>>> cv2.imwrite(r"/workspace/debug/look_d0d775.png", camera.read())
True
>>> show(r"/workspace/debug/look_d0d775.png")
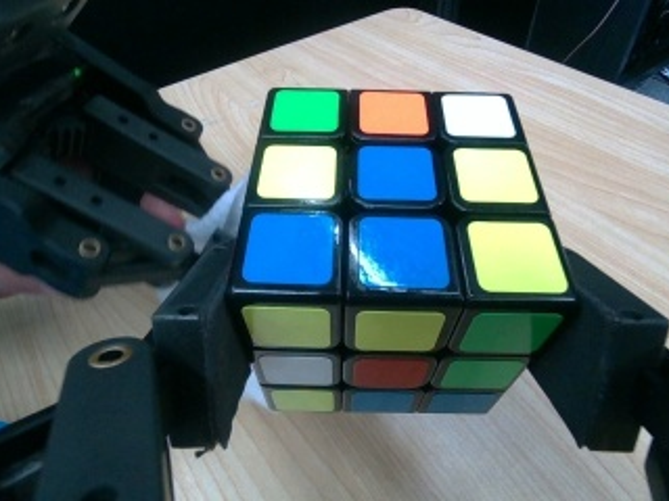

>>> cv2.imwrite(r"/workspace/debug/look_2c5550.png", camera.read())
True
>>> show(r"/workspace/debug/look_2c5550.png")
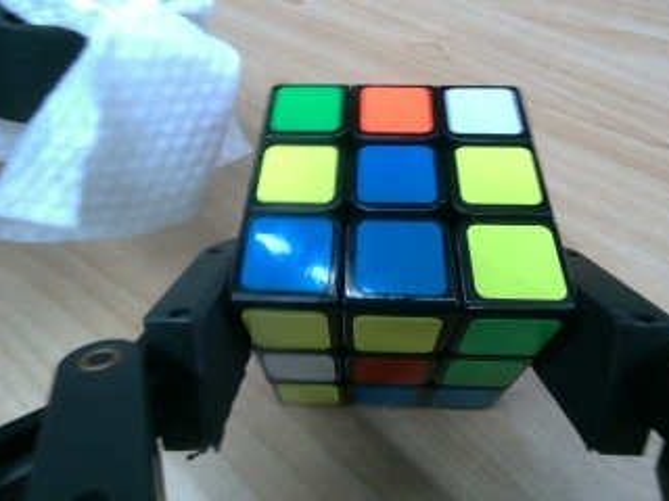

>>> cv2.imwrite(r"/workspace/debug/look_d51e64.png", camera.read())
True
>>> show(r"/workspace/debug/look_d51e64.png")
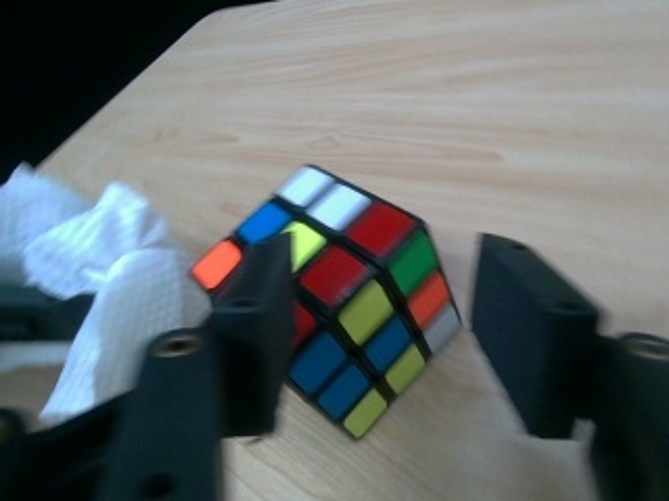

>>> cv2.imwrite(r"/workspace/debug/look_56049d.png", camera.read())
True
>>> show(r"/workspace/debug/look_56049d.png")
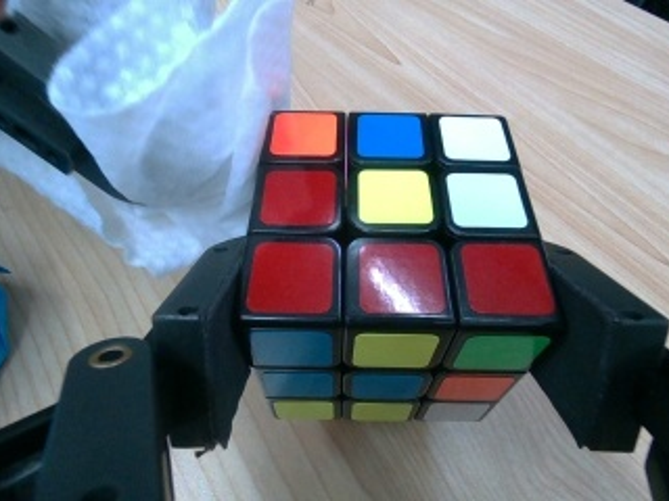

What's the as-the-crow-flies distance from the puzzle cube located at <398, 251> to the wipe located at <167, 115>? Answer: approximately 1.9 inches
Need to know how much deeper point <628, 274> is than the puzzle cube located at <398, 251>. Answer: approximately 4.3 inches
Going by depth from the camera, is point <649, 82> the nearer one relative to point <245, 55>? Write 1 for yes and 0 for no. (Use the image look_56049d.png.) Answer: 0
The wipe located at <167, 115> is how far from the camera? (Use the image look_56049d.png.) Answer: approximately 3.3 inches
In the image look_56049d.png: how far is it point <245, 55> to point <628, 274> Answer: approximately 6.9 inches
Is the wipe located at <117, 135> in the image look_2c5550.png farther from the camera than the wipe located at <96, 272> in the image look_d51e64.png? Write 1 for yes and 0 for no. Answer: 0
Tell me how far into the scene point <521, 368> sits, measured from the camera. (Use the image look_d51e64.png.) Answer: approximately 3.1 inches
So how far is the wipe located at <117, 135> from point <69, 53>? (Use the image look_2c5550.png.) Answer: approximately 0.7 inches
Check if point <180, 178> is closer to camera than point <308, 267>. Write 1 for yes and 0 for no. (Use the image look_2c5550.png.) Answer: 0
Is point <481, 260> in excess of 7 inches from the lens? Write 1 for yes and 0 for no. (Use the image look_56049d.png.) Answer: 0
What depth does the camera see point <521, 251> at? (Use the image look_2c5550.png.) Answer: approximately 2.6 inches
